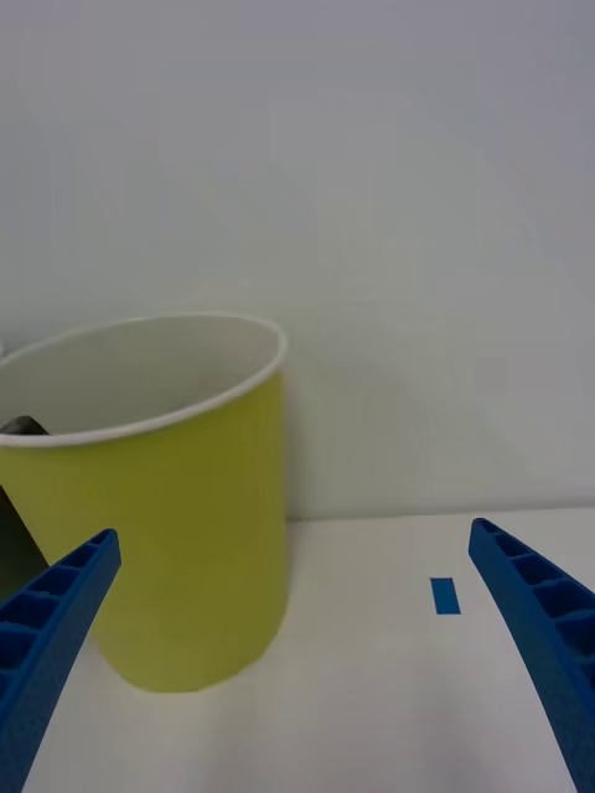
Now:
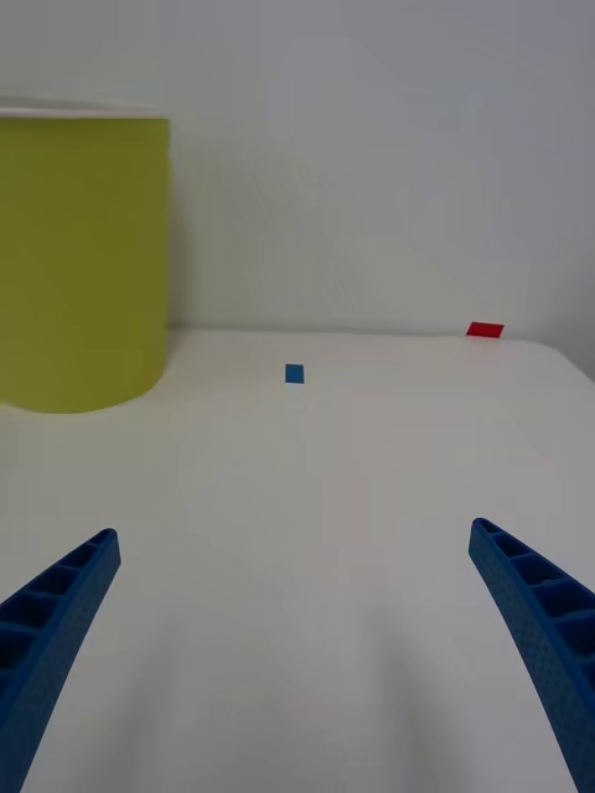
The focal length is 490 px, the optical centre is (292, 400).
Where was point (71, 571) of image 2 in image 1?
on the gripper
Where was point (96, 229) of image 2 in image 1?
[209, 514]
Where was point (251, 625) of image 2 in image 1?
out of view
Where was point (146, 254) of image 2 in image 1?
[265, 507]
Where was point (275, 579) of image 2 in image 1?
out of view
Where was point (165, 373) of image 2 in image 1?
[289, 604]
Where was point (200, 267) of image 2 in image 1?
[316, 459]
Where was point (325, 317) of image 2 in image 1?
[467, 498]
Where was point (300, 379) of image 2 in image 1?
[454, 608]
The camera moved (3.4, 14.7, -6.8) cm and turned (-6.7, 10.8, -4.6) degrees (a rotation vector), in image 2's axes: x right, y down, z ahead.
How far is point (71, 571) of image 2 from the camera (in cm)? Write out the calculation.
Same point in image 1: it moves with the camera, so can't triangulate
Estimated depth ~ 12.0 cm
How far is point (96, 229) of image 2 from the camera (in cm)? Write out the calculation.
Same point in image 1: (209, 514)
Lens distortion: small
Without the rotation = (209, 514) rotated by (6.7, -10.8, 4.6) degrees = (105, 448)
Parallax in y = 448 - 229 = 219 px
Pixels from centre = 448 - 400 = 48 px
Depth = (focal length * move down - pixels from centre * move ahead) / parallax = (490 * 14.7 - 48 * (-6.8)) / 219 = (7203 - (-326.4)) / 219 = 7529.4 / 219 = 34.4 cm
